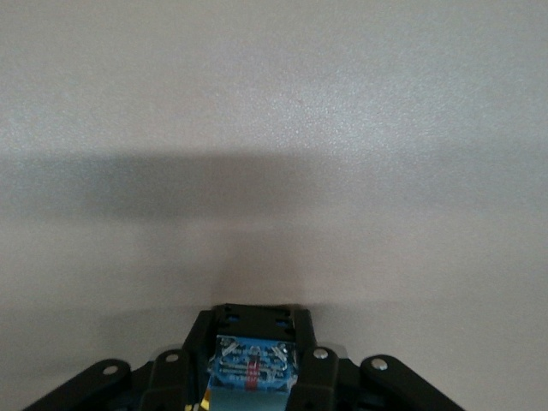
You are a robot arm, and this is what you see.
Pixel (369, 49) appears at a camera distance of 5.3 in.
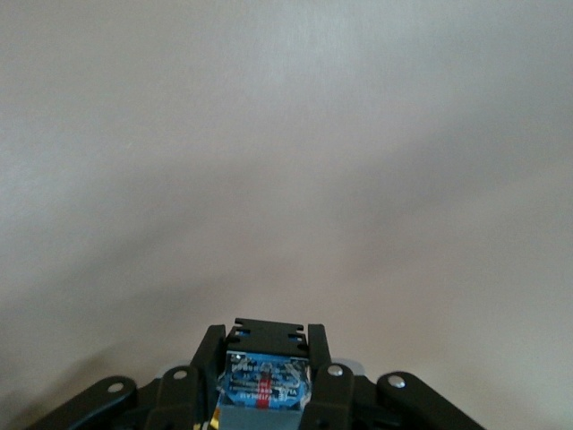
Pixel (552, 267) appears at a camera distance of 14.8 in.
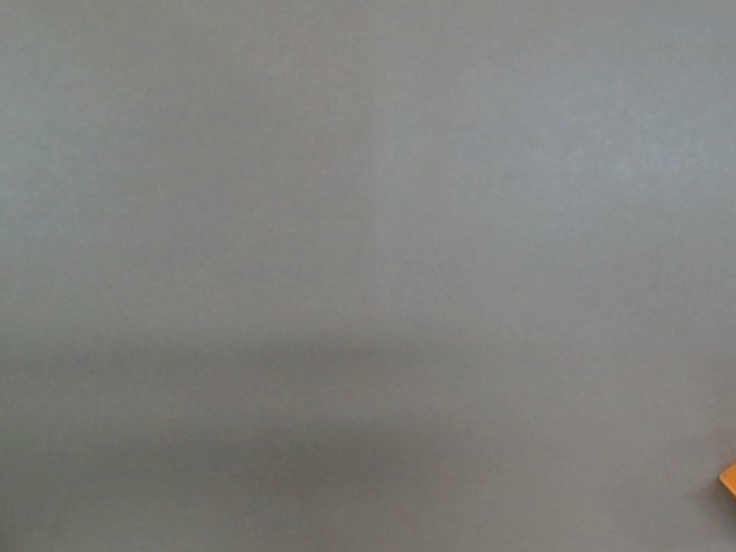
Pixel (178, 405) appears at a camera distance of 26.2 in.
